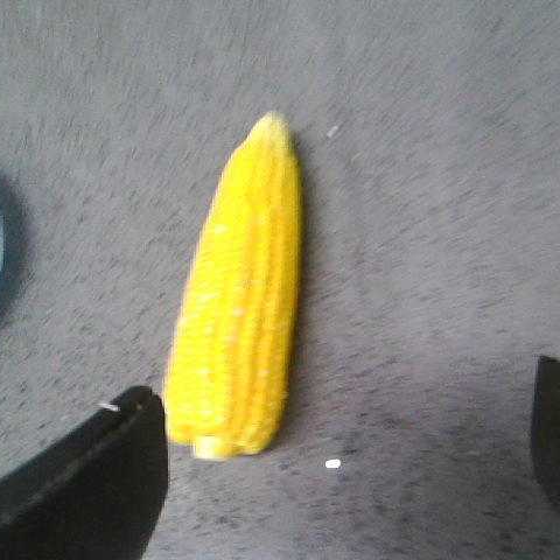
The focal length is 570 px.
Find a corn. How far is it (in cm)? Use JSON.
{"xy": [226, 372], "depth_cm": 23.4}
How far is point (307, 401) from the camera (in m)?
0.275
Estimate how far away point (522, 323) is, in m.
0.285
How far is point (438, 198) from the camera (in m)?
0.320
